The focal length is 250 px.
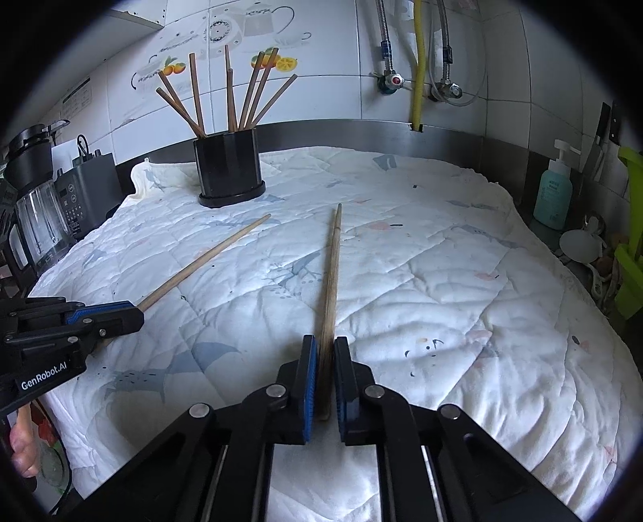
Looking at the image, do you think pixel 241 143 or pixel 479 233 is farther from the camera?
pixel 241 143

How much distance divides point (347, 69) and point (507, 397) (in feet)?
1.93

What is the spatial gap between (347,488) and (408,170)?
0.50 metres

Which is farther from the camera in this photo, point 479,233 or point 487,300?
point 479,233

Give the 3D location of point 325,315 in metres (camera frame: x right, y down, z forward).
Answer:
(0.002, 0.023, 0.145)

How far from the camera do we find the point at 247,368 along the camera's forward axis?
11.9 centimetres

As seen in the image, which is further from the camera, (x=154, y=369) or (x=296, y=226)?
(x=296, y=226)

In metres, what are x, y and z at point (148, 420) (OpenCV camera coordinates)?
(-0.091, 0.074, 0.088)

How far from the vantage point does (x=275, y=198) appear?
347mm

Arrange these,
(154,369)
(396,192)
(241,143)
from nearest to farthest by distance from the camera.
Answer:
(154,369), (241,143), (396,192)

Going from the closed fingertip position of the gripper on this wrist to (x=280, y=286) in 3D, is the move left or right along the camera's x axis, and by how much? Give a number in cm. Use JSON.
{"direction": "left", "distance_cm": 3.1}

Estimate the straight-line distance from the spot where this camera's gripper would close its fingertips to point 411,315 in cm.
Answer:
5.6

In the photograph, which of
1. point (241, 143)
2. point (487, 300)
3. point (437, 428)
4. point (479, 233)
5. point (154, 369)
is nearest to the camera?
point (437, 428)

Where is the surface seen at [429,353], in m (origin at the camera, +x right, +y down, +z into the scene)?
(0.056, 0.040, 0.118)

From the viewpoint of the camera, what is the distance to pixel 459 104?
0.38 metres

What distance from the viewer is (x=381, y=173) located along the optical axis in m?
0.43

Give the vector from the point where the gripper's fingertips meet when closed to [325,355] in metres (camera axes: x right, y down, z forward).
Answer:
(0.000, 0.004, -0.006)

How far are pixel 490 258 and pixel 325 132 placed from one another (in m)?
0.41

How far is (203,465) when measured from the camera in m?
0.05

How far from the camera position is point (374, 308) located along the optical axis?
0.15 metres

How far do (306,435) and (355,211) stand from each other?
10.21 inches

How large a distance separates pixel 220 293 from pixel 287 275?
5.2 centimetres

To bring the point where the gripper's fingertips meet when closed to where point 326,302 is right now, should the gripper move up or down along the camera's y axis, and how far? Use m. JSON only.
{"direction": "up", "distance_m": 0.020}

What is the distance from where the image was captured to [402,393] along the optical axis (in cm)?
10.2

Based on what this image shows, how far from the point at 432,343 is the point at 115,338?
0.700 feet

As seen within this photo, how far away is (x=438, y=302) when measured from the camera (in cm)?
15.1

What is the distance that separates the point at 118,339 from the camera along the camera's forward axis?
0.13 m
